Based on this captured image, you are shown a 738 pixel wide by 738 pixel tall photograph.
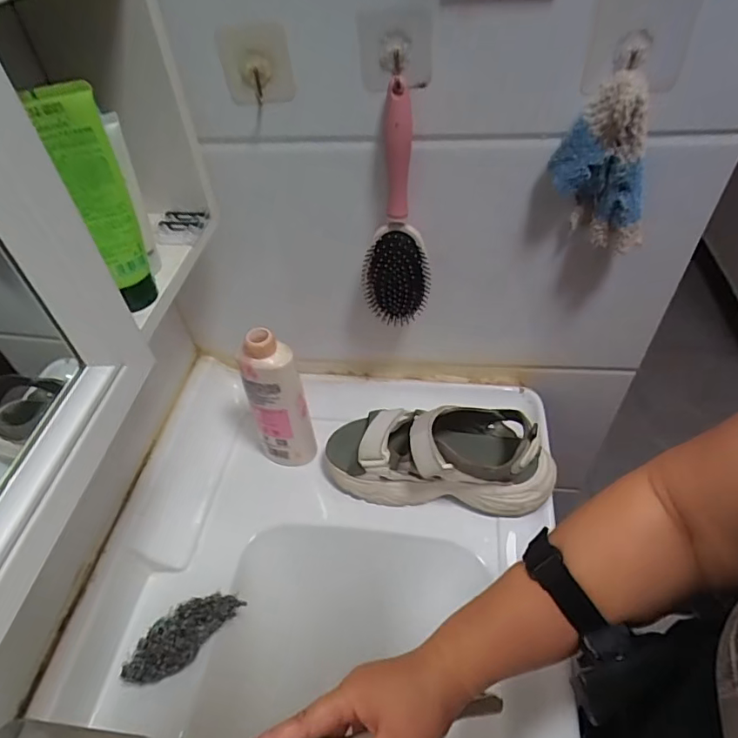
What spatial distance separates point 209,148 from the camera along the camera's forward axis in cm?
49.6

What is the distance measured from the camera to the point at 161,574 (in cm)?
55.2

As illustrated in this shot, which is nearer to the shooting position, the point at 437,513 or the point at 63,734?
the point at 63,734

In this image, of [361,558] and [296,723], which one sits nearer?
[296,723]

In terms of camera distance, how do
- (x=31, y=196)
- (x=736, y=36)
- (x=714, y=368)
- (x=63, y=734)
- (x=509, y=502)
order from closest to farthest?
(x=31, y=196) < (x=63, y=734) < (x=736, y=36) < (x=509, y=502) < (x=714, y=368)

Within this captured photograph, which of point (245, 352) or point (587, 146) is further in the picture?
point (245, 352)

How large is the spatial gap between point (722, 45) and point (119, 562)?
70.9cm

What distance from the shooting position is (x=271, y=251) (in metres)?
0.61

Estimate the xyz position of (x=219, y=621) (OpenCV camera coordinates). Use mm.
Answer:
(-147, 249, 505)

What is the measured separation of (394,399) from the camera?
68.8 cm

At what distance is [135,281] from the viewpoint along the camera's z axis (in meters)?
0.37

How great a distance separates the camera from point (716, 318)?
5.254ft

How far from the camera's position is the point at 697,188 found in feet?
1.57

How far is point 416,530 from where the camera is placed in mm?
583

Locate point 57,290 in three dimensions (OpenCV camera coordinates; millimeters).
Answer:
(-164, -41, 270)

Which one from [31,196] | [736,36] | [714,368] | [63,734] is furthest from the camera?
[714,368]

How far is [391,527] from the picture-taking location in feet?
1.92

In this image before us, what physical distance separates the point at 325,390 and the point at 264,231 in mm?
216

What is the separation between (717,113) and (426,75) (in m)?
0.25

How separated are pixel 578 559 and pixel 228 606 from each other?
341mm

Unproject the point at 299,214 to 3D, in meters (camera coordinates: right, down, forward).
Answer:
(-0.076, -0.169, 0.560)

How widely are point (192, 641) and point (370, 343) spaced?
16.15 inches

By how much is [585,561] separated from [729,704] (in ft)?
0.39
